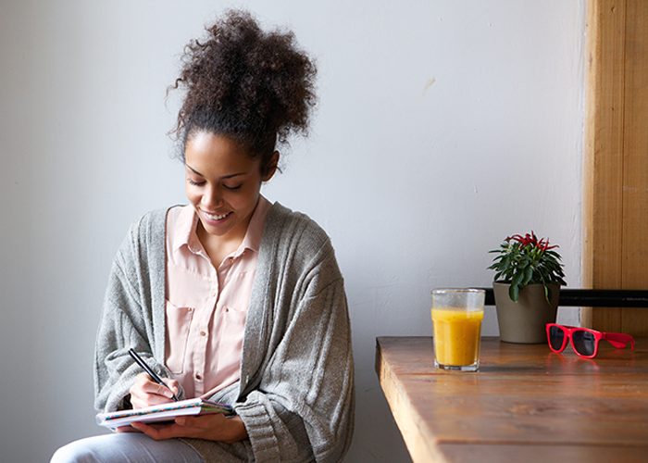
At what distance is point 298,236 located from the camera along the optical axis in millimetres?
1604

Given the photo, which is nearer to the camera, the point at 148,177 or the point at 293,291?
the point at 293,291

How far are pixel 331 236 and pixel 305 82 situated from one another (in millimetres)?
407

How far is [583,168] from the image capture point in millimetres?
1835

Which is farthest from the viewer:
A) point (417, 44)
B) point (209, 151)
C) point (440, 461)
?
point (417, 44)

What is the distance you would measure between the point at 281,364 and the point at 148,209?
1.78 ft

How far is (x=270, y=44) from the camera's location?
1540 mm

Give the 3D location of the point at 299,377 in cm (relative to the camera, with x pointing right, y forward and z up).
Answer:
(-4, 153, -26)

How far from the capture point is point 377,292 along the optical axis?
186 cm

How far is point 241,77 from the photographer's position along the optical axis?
4.98ft

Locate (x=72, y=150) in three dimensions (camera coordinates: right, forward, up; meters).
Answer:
(-0.55, 1.86, 0.18)

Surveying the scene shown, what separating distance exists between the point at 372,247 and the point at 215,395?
506mm

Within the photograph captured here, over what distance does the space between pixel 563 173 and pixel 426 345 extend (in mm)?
512

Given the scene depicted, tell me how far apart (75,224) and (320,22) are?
70cm

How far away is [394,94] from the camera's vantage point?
1.84m

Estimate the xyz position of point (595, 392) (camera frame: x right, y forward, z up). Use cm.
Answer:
(38, 118, -22)

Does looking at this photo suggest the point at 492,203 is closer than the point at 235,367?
No

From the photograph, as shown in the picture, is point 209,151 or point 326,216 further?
point 326,216

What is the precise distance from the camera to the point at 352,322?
1864 mm

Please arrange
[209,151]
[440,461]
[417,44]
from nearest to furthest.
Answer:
[440,461] → [209,151] → [417,44]

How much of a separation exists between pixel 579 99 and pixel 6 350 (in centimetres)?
137

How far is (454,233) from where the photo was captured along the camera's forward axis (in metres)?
1.86

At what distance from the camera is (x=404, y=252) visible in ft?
6.10
